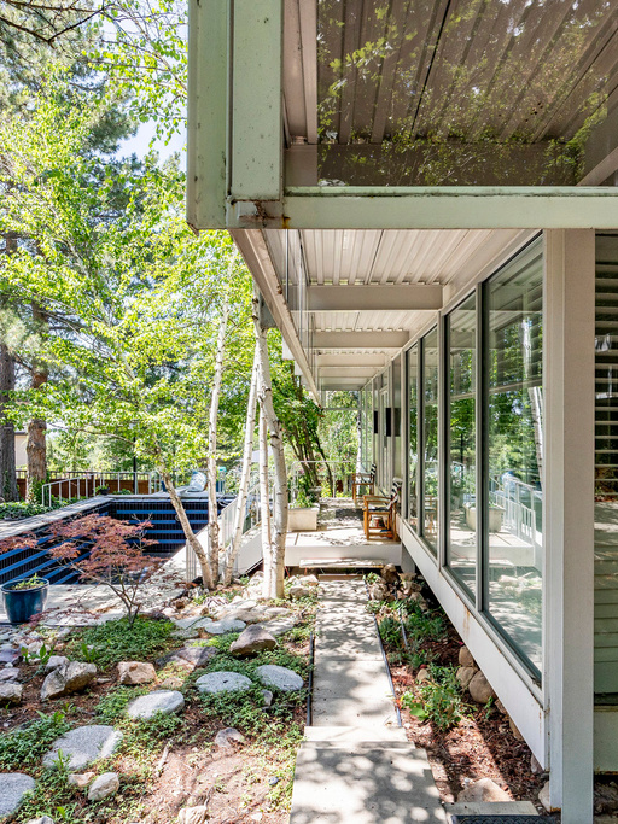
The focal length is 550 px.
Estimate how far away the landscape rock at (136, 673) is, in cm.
450.0
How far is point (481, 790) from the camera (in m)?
2.811
